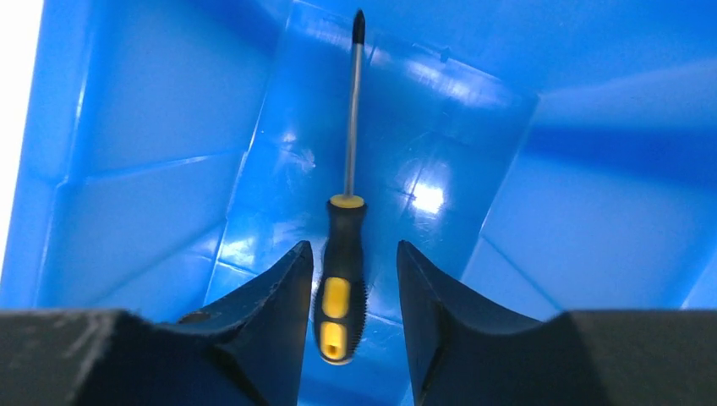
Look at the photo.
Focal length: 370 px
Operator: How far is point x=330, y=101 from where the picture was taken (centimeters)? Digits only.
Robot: 18.0
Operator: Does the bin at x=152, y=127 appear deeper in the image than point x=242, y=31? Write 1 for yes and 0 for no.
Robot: 0
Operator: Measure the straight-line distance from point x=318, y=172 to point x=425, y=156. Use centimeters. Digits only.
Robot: 5.5
